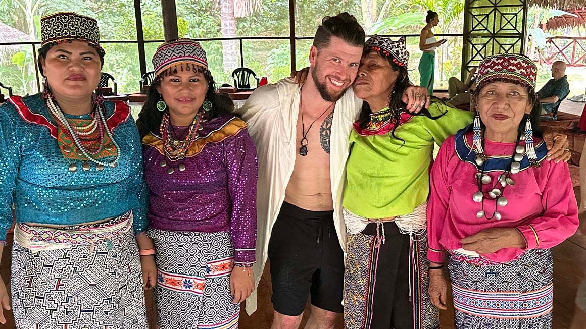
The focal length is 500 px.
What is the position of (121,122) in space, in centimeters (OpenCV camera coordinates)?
(-65, -16, 190)

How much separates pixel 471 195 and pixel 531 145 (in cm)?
29

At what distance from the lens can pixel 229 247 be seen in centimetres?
207

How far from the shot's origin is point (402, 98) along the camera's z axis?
2.15 meters

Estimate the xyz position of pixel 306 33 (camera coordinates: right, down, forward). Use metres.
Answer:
(0.33, -3.27, 12.47)

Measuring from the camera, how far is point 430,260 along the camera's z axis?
2.15 meters

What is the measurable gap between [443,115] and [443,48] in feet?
37.8

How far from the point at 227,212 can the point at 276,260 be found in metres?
0.51

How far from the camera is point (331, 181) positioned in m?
2.31

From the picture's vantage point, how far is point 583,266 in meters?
3.82

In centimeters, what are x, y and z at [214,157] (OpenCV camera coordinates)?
(-31, -3, 200)

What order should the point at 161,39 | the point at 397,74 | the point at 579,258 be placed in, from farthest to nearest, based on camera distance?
the point at 161,39, the point at 579,258, the point at 397,74

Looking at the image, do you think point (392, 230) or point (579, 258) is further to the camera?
point (579, 258)

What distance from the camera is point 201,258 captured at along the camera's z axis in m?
2.02

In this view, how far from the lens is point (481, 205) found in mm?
1931

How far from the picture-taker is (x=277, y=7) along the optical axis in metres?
12.2

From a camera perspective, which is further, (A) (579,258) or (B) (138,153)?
(A) (579,258)

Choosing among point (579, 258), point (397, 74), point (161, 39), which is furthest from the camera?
point (161, 39)

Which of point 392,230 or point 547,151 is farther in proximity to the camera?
point 392,230

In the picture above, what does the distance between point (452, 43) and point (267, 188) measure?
1157cm

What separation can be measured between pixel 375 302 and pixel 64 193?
137 centimetres

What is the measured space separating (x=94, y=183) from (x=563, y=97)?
269 inches

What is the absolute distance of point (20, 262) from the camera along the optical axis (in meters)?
1.81
